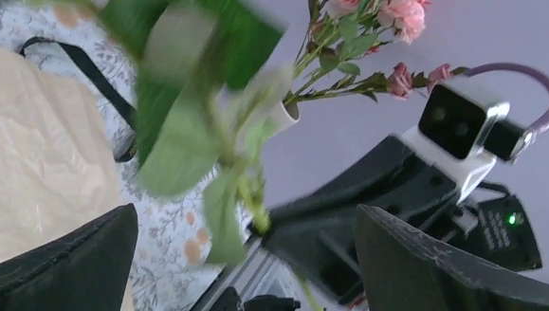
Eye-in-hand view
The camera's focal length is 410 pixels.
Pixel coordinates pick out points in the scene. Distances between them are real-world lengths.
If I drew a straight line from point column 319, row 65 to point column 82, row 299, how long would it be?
58.4cm.

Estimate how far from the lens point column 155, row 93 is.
12.0cm.

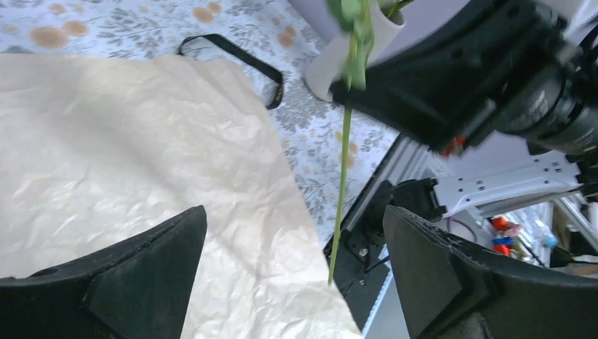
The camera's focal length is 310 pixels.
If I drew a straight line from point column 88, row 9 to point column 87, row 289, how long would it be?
58.9cm.

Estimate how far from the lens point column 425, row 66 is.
19.5cm.

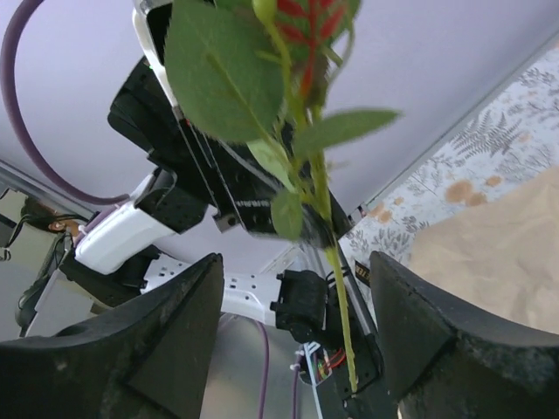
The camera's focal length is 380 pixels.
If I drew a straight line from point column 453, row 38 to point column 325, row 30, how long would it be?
68.9cm.

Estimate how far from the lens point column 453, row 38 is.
68.6cm.

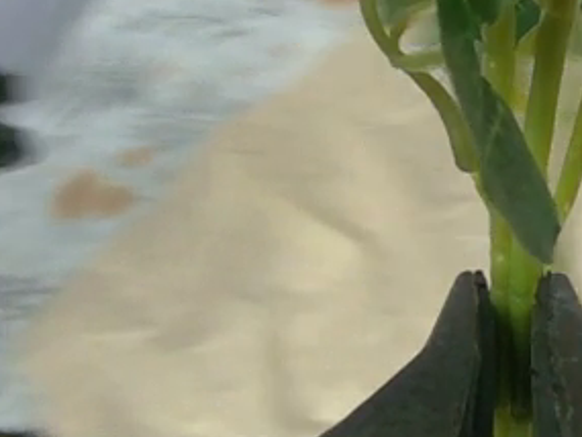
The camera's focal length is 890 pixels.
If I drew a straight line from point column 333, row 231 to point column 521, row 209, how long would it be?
50.7cm.

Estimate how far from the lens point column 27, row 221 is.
77.7cm.

